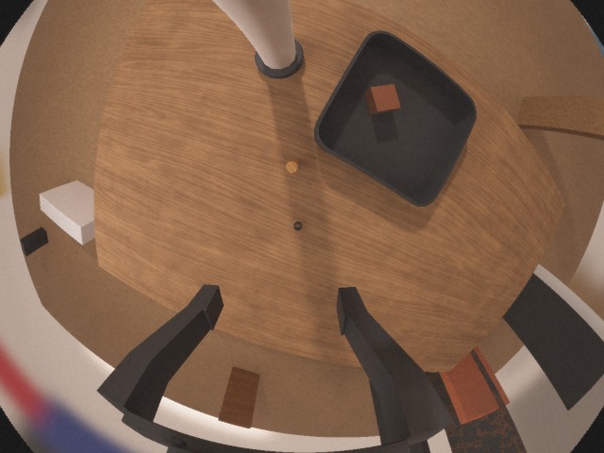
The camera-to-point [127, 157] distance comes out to 15.5 inches.
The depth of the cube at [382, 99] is 12.2 inches.
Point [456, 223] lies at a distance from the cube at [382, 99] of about 13.5 inches.
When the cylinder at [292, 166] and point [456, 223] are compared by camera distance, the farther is point [456, 223].
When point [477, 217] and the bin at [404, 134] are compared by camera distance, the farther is point [477, 217].
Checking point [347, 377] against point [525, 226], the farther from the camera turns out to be point [347, 377].
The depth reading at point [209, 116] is 14.5 inches.
